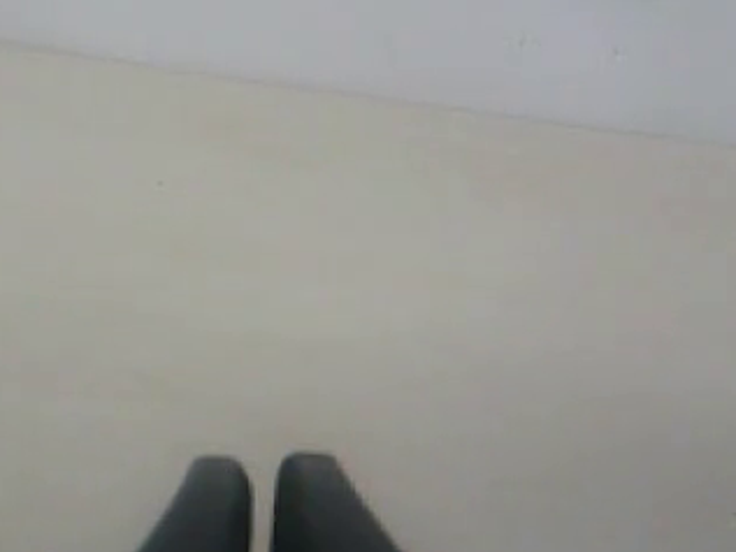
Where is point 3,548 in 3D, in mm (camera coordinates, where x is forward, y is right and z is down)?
(352, -115, 86)

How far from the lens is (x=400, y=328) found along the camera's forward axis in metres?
0.49

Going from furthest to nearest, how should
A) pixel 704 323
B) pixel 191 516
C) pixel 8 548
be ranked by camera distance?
pixel 704 323
pixel 8 548
pixel 191 516

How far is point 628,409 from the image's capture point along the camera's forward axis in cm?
46.7

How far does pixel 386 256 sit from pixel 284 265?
0.05 m

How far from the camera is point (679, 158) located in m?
0.69

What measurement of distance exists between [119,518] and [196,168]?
260mm

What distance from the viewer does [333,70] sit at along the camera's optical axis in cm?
69.7

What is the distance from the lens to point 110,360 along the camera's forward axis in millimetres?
442

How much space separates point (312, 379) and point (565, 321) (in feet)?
0.42

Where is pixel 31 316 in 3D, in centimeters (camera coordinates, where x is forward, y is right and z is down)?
(45.9, -13.8, 1.7)

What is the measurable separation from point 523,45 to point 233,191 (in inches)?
8.38

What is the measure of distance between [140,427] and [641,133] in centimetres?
41.6

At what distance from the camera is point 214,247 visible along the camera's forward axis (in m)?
0.53

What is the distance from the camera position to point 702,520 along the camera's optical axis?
0.42 meters

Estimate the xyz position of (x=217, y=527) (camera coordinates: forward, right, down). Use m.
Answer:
(0.096, -0.013, 0.021)

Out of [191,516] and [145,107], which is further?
[145,107]

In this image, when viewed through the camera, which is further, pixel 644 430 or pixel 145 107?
pixel 145 107

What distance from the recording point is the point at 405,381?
46.0 centimetres

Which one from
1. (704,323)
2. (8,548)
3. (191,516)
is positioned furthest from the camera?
(704,323)

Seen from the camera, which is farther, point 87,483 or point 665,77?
point 665,77

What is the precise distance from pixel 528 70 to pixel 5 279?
1.151ft

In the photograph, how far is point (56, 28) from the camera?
2.261ft
